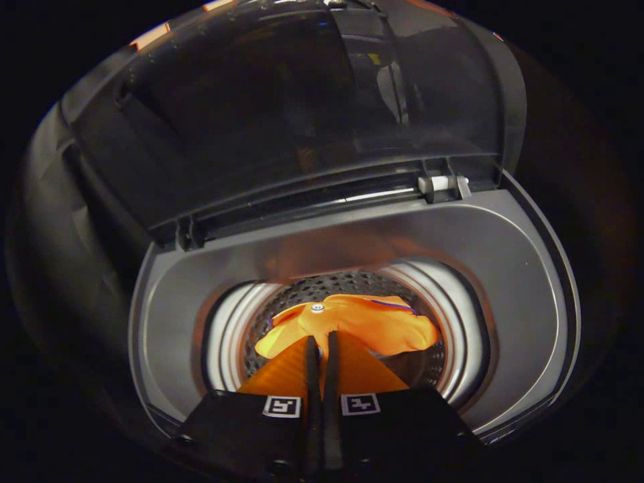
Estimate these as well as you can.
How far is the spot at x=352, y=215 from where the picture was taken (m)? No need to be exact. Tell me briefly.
Depth: 0.15 metres.
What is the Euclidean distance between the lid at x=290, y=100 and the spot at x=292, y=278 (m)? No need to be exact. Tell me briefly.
About 0.18 metres apart.
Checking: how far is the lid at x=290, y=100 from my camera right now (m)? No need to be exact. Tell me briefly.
About 0.11 metres.
